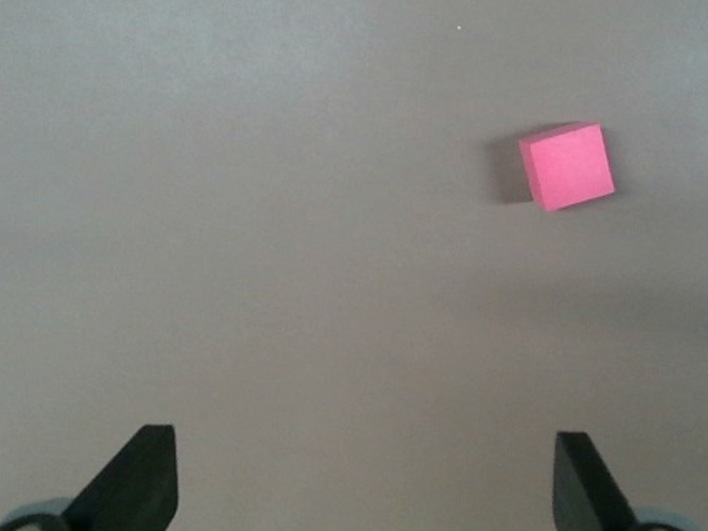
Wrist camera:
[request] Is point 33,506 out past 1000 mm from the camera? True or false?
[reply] False.
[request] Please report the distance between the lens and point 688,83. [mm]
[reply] 542
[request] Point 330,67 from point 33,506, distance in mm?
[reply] 557
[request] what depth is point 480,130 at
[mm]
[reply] 575
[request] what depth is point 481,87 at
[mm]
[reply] 565
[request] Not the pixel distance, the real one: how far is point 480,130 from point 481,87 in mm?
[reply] 39
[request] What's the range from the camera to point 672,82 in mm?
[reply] 544
